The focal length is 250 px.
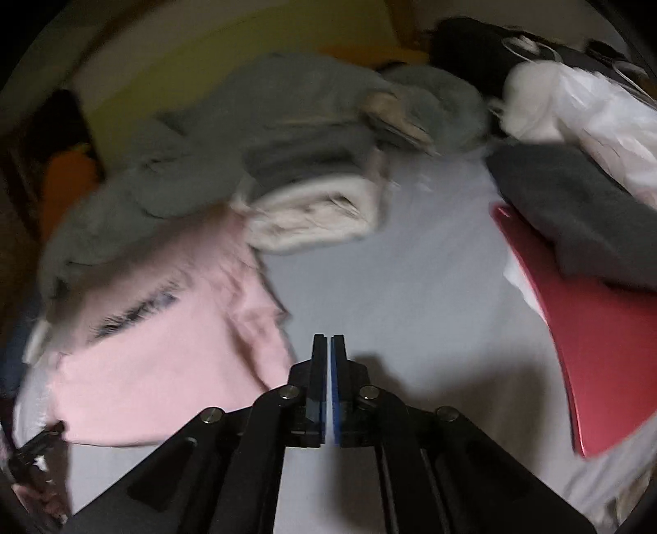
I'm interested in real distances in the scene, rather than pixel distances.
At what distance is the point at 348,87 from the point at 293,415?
52.6 centimetres

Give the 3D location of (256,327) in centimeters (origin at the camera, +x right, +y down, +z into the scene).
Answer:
(-5.9, 4.2, 20.2)

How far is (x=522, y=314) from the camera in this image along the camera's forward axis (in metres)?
0.14

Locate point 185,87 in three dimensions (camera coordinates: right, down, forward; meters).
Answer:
(-0.555, -0.743, 0.660)

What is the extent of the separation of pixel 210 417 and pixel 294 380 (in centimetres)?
3.5

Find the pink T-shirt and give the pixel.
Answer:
[164,349]

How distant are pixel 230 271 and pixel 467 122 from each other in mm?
431

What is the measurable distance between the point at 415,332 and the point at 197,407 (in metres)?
0.17

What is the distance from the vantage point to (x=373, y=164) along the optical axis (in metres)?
0.26

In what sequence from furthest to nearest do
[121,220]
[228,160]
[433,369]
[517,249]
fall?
[121,220], [228,160], [517,249], [433,369]

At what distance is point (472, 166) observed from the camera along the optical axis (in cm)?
26.7

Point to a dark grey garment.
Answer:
(575, 214)

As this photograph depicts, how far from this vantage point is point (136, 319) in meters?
0.27

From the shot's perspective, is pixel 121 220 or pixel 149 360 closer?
pixel 149 360

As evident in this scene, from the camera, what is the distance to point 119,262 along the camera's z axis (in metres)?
0.47

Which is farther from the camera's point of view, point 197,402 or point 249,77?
point 249,77

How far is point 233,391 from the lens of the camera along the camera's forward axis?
0.16 metres

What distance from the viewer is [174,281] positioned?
29.3 centimetres

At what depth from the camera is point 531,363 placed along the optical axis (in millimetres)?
113
